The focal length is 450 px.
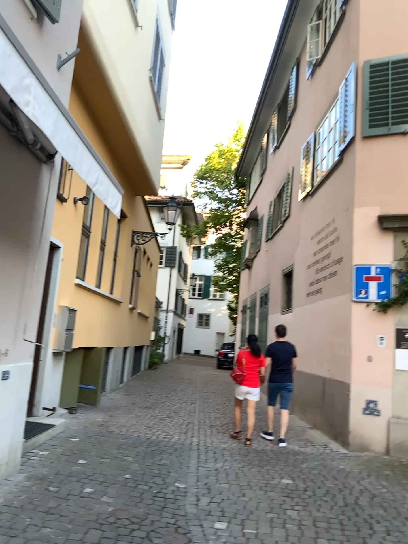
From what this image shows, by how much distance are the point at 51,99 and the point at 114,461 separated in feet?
12.3

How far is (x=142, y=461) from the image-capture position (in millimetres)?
4906

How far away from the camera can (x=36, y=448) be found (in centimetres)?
480

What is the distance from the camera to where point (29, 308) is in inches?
165

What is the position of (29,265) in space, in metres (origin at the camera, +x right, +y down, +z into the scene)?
(-1.58, 0.00, 4.12)

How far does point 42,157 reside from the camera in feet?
14.0

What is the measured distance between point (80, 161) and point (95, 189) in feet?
1.84

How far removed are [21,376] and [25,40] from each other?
2989 millimetres

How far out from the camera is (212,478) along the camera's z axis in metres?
4.61

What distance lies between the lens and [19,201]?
3.93m

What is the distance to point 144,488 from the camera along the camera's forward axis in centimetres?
414

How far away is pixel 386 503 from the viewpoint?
4.38 metres

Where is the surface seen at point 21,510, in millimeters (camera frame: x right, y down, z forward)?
(-1351, 1810, 3359)

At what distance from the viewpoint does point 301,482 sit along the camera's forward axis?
4.74 m

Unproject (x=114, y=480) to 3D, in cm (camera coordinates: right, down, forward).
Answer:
(-83, 201, 424)
